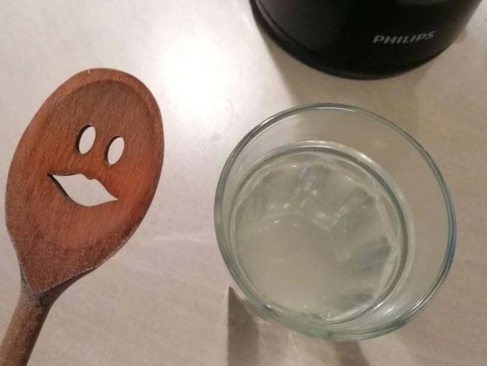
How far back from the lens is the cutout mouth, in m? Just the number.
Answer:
0.294
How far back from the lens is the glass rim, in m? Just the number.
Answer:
0.264
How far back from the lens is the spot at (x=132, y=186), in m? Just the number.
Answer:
0.265
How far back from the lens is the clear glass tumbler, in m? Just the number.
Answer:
0.292
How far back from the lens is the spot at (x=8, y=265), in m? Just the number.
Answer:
0.289
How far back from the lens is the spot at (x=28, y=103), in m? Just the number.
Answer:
0.307
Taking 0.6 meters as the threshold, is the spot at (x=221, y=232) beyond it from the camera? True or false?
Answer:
False.
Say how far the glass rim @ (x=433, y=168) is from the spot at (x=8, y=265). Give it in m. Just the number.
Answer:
0.157
